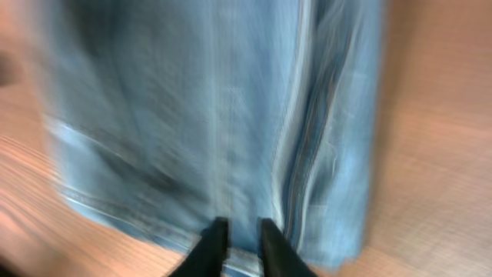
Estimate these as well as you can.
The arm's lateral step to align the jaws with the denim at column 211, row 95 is 2 cm to the left.
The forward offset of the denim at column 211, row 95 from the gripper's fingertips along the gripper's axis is 9 cm.
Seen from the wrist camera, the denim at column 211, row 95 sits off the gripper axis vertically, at 3 cm up.
